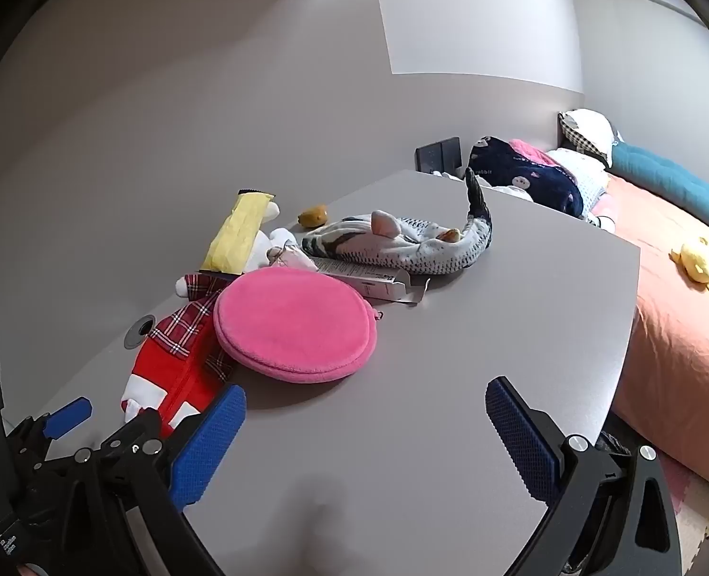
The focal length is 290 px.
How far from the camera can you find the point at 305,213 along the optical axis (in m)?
0.432

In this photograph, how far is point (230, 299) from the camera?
0.678 ft

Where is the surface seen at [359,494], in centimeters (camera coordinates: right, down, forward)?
(0.2, 13.3, 15.4)

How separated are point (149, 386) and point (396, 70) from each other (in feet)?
2.089

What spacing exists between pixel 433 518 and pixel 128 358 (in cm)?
39.2

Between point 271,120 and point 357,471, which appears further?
point 271,120

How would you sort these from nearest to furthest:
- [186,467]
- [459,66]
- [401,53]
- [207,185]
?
[186,467]
[207,185]
[401,53]
[459,66]

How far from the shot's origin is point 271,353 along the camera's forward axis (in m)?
0.189

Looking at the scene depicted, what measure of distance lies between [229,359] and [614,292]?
1.358 feet

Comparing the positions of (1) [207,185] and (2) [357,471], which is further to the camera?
(1) [207,185]

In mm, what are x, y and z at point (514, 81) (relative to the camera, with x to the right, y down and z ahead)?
(564, -759, 737)

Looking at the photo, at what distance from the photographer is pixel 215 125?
0.329m

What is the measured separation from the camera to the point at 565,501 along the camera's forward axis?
4.0 centimetres

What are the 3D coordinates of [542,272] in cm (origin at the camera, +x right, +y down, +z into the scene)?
(21.0, -2.0, 27.8)

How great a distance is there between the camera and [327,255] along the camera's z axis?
12.29 inches

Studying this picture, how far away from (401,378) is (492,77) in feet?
3.064

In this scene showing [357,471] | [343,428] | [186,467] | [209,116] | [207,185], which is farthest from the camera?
[207,185]

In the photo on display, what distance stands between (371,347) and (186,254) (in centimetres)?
32.4

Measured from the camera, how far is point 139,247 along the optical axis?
328mm

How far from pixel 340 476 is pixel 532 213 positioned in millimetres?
430

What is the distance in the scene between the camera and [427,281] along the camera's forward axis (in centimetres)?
27.2

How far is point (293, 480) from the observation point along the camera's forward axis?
0.168 meters

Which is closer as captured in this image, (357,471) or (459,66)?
(357,471)
